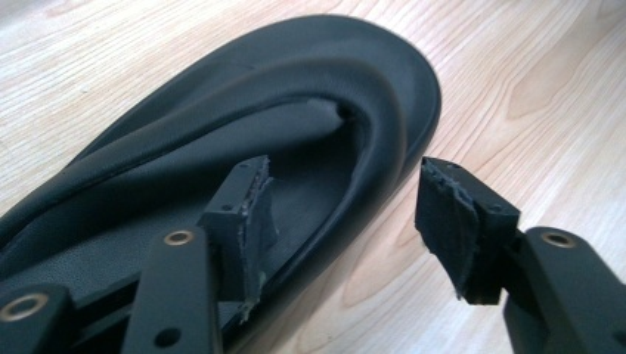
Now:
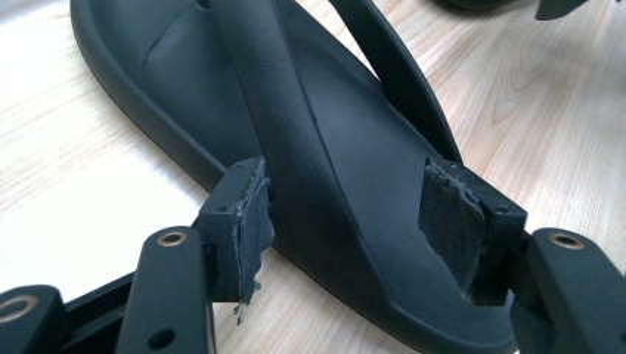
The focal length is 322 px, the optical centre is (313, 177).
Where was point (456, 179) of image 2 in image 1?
on the gripper
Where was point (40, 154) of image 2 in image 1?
[223, 15]
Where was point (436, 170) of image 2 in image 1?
on the gripper
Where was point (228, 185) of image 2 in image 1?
on the gripper
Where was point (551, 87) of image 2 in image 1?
out of view
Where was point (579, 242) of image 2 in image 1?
on the gripper
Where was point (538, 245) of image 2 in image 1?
on the gripper
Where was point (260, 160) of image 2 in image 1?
on the gripper
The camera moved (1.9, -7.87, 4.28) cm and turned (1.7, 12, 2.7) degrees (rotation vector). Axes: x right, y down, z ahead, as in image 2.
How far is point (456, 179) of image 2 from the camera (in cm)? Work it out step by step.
In image 1: it moves with the camera, so can't triangulate
Depth by eye ≈ 8.8 cm
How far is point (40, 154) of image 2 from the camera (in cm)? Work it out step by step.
In image 1: (223, 15)
Lens distortion: small
With the camera's turn undone = (223, 15) rotated by (-1.7, -12, -2.7) degrees = (138, 19)
Parallax in y = 19 - 154 = -135 px
Pixels from centre = 19 - 177 = -158 px
Depth = (focal length * move down - pixels from centre * move ahead) / parallax = (322 * (-7.87) - (-158) * 4.28) / (-135) = (-2534.14 - (-676.24)) / (-135) = -1857.9 / (-135) = 13.8 cm
